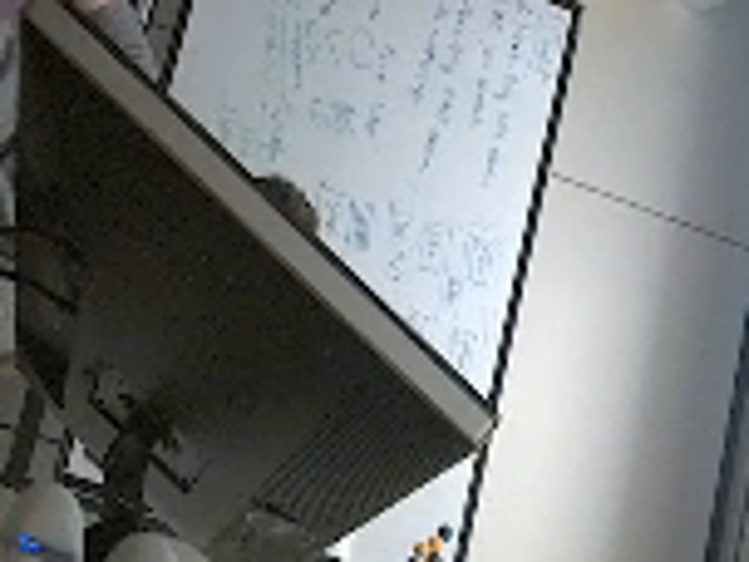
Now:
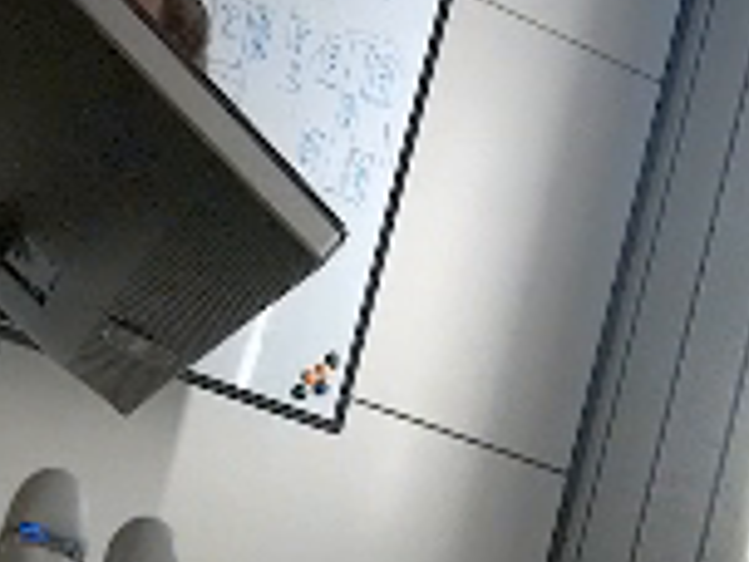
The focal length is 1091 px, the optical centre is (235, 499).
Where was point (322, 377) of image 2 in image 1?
[436, 549]
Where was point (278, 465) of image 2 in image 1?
out of view
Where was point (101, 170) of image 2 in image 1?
[254, 367]
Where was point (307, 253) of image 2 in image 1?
[452, 430]
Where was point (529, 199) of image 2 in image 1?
[632, 369]
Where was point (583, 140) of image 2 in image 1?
[683, 310]
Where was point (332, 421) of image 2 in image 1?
out of view
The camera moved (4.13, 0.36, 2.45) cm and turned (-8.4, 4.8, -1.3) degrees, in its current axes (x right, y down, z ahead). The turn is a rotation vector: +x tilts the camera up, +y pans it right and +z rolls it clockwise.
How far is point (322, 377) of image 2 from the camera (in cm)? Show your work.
In image 1: (436, 549)
Lens distortion: small, but non-square pixels can throw off triangulation
Depth ≈ 209.6 cm
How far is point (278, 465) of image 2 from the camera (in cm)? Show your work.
In image 1: out of view, so can't triangulate
Depth ≈ 235.4 cm
